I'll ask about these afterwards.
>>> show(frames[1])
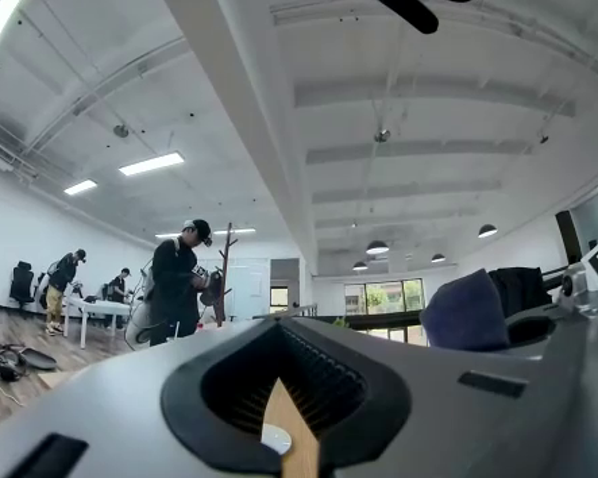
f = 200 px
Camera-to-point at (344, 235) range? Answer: The camera is 20.6 ft from the point at (344, 235).
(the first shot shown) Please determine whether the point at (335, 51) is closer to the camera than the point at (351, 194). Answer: yes
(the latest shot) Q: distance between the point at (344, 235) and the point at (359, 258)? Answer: They're about 3.1 ft apart.
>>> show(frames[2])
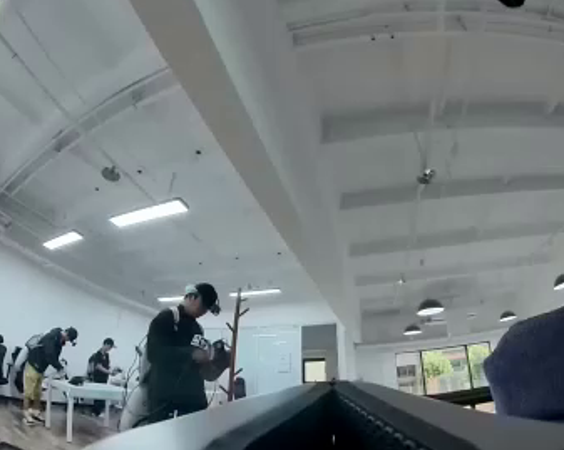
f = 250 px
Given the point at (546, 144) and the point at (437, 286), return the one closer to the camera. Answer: The point at (546, 144) is closest.
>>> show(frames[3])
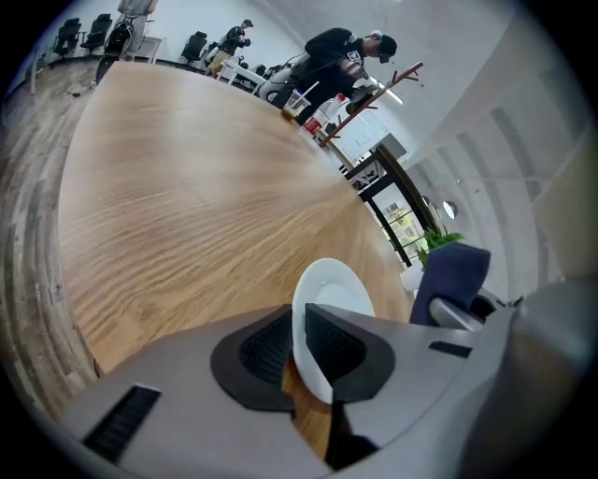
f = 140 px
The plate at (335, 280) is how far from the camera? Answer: Its depth is about 0.5 ft.
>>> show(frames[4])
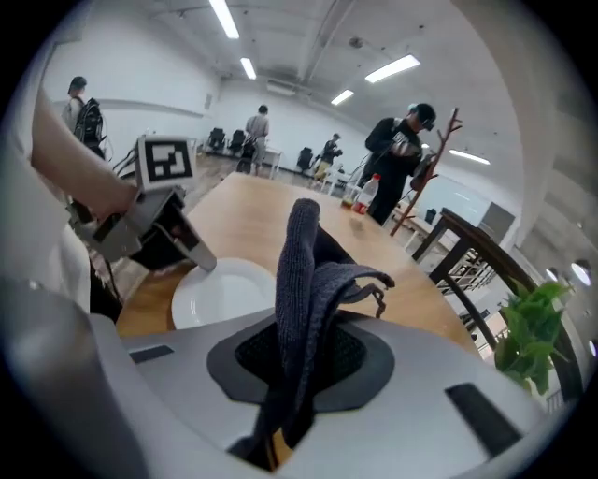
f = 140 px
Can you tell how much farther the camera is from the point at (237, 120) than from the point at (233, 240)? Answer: Around 11.2 ft deeper.
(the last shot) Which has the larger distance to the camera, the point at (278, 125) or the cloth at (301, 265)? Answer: The more distant is the point at (278, 125).
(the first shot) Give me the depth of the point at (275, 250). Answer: 19.4 ft or so.
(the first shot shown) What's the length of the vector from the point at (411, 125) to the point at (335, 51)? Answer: Around 5.7 ft, point to point.
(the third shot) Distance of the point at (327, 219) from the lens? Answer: The depth is 0.8 ft.
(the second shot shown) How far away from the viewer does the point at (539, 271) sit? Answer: It's roughly 14.3 ft from the lens.
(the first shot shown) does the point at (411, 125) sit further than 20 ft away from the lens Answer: no
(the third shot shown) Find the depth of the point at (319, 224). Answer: Roughly 0.7 ft from the viewpoint.
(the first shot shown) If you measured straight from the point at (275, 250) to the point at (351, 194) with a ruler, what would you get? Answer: About 8.7 ft apart.
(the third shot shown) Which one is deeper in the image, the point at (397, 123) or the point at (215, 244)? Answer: Looks like the point at (397, 123).
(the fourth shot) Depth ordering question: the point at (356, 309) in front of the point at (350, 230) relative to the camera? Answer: yes
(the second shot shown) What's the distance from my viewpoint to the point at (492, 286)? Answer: Roughly 16.5 ft from the viewpoint.
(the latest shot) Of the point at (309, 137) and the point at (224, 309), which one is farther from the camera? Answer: The point at (309, 137) sits farther back.
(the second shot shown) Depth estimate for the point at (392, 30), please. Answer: About 5.7 ft from the camera.
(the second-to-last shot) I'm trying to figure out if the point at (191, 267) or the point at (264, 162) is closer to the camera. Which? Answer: The point at (191, 267) is closest.
